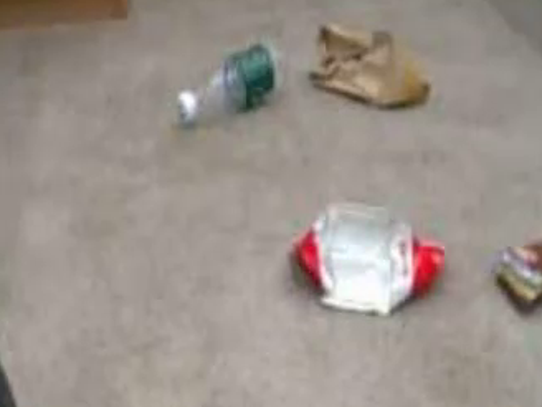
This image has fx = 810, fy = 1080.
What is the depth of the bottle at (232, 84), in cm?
117.0
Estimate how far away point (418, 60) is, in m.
1.294
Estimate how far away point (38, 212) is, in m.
0.996
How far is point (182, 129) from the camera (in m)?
1.156
